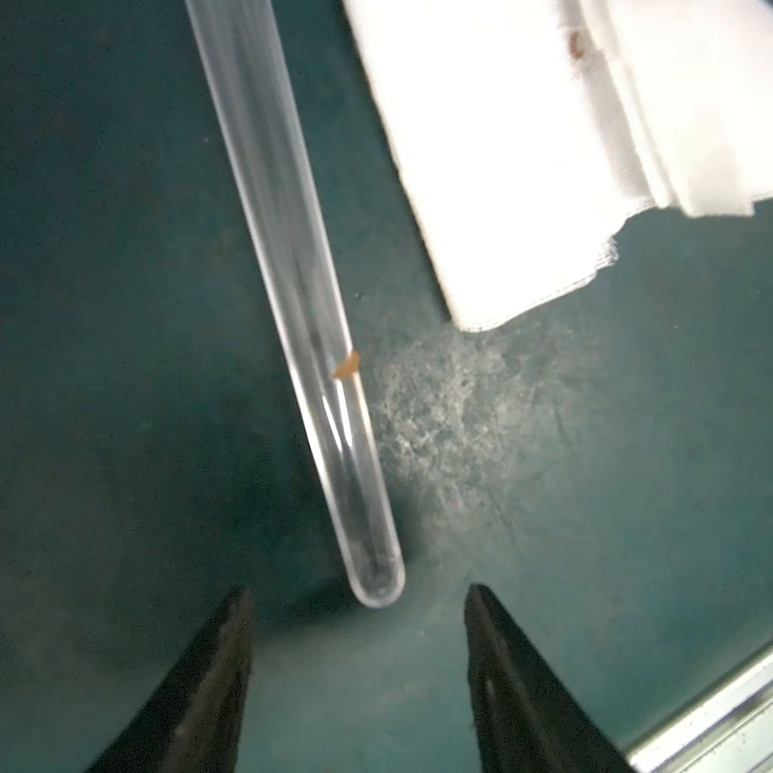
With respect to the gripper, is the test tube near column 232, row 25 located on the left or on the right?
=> Left.
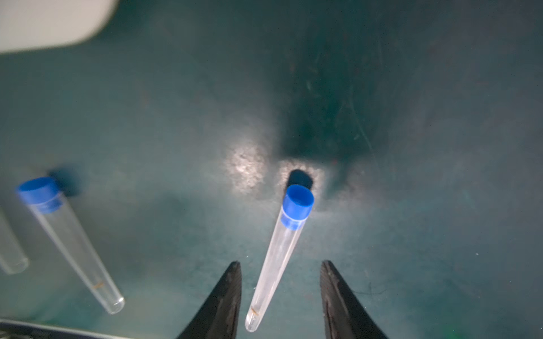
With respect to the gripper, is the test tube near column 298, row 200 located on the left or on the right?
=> Right.
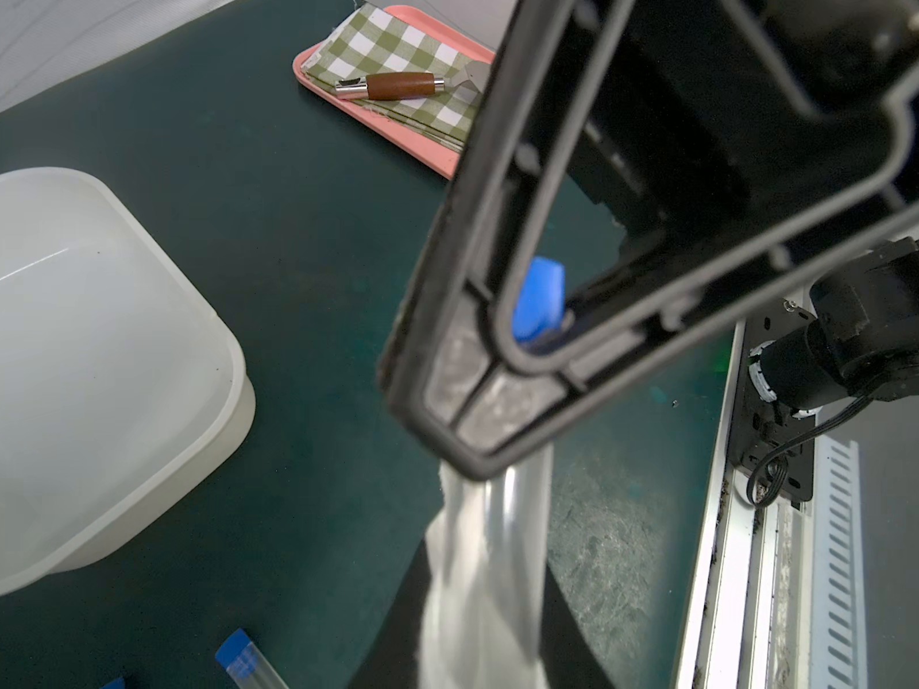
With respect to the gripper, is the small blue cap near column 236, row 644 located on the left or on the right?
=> Left.
